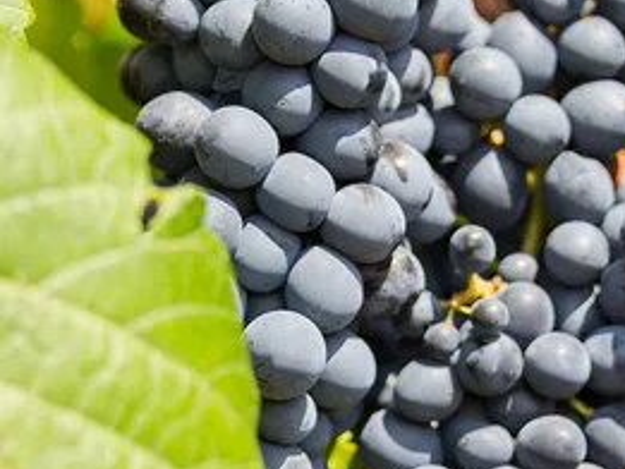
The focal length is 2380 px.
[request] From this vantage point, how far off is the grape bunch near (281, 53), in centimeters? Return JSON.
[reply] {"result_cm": 43.3}
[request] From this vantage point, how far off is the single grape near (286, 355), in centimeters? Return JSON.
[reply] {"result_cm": 42.8}
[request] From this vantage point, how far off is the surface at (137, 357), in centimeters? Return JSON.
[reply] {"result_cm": 38.3}
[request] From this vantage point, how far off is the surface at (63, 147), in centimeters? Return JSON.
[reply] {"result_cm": 38.5}
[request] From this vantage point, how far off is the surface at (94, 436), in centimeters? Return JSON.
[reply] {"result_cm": 37.7}
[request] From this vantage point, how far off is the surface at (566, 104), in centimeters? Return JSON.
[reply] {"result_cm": 47.4}
